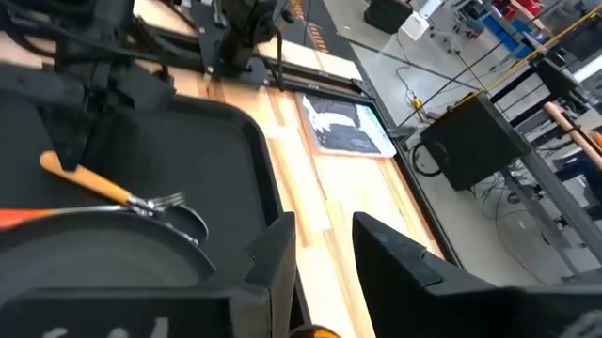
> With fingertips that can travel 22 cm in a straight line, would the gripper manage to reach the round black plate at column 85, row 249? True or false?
false
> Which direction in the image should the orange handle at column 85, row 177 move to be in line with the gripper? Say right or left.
right
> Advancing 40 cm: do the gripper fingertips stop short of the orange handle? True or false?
false
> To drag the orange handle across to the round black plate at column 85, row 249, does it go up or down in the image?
down
